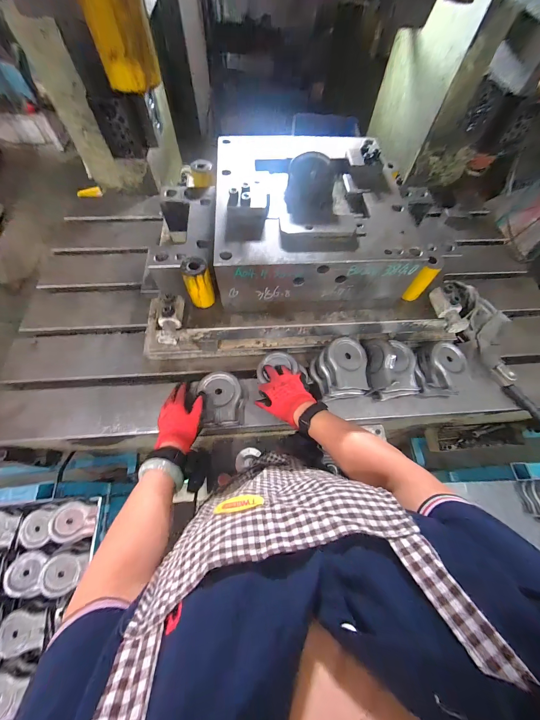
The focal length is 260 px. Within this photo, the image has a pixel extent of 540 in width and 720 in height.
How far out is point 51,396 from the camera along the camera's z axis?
1.887ft

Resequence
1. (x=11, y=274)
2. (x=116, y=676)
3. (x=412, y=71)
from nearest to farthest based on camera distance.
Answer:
1. (x=116, y=676)
2. (x=412, y=71)
3. (x=11, y=274)

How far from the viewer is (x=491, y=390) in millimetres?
659

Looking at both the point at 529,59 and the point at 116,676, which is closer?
the point at 116,676

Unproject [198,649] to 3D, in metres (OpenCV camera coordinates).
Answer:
(-0.043, 0.174, 0.157)

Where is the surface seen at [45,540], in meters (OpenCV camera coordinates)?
(-0.611, 0.490, 0.707)

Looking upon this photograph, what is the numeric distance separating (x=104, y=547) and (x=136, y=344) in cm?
47.3

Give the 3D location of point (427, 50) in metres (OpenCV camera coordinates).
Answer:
(0.496, -0.975, 0.819)

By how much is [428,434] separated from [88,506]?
3.584 ft

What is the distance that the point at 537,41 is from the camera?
0.355 m

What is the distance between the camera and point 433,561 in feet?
0.580

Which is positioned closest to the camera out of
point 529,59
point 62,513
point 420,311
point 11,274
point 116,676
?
point 116,676

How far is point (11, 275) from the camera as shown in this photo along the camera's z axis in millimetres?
1893

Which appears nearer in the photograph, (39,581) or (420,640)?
(420,640)

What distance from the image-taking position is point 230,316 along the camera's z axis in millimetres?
545

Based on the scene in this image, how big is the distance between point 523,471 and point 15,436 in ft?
3.754

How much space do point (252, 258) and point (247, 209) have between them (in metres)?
0.105

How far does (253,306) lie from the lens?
21.04 inches

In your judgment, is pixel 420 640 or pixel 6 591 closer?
pixel 420 640

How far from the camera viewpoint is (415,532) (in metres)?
0.198

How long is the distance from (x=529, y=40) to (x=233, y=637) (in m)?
0.759

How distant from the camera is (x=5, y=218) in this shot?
1.869 metres

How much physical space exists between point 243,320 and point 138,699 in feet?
1.618
